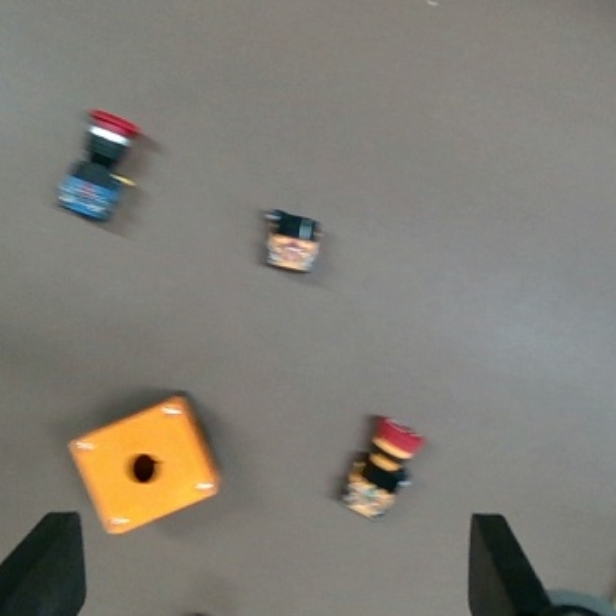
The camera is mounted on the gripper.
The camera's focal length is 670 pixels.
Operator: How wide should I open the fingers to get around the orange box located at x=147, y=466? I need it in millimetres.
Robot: 86 millimetres
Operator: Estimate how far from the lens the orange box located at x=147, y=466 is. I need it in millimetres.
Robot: 481 millimetres
